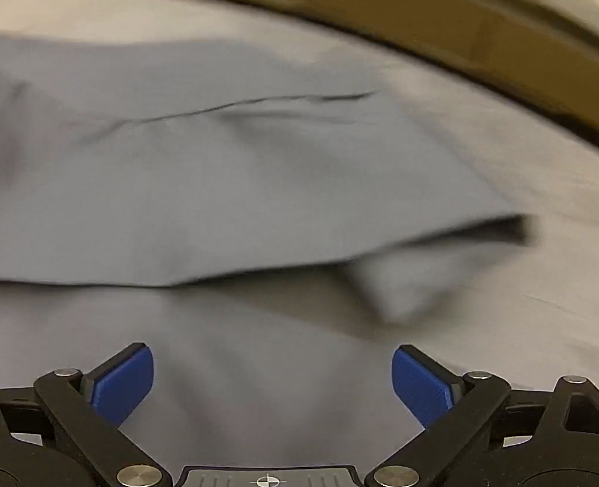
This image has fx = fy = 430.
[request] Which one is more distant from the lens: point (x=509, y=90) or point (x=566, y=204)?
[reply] Point (x=509, y=90).
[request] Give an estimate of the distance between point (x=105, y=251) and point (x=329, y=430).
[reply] About 0.143 m.
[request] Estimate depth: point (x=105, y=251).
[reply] About 0.211 m.
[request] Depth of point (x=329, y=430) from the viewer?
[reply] About 0.175 m.
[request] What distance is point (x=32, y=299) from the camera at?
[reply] About 0.191 m.
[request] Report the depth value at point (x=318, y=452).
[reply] About 0.167 m.
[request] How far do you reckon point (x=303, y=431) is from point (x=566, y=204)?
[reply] About 0.267 m.
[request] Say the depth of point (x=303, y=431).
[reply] About 0.173 m.
